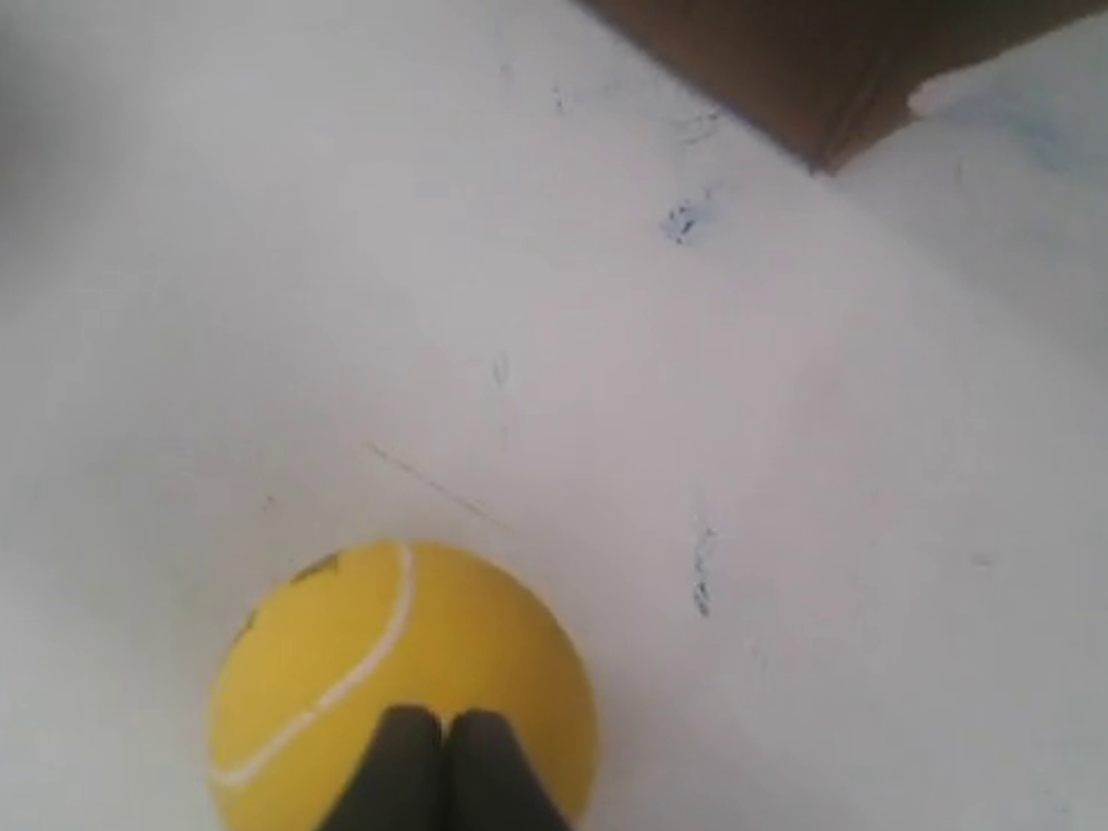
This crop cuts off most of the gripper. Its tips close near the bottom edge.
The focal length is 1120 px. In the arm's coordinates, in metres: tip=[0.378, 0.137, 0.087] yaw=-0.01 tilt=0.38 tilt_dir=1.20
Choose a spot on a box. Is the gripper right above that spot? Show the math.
Box: at (824, 69)
Spot straight below the gripper: (369, 673)
Error right in the picture ~ 0.080 m
Error up in the picture ~ 0.111 m
Picture right, in the arm's axes = (cos(yaw), sin(yaw)) = (cos(-0.01), sin(-0.01)) = (1.000, -0.010)
Picture up, in the arm's axes = (-sin(yaw), cos(yaw)) = (0.010, 1.000)
Move = error right * picture right + error up * picture up = 0.080 * (1.000, -0.010) + 0.111 * (0.010, 1.000) = (0.081, 0.110) m
Target = tip + move = (0.378, 0.137) + (0.081, 0.110) = (0.459, 0.247) m
Distance to move = sqrt(0.081**2 + 0.110**2) = 0.137 m
Lined up (within 0.02 m)? 0.137 >= 0.02, so no
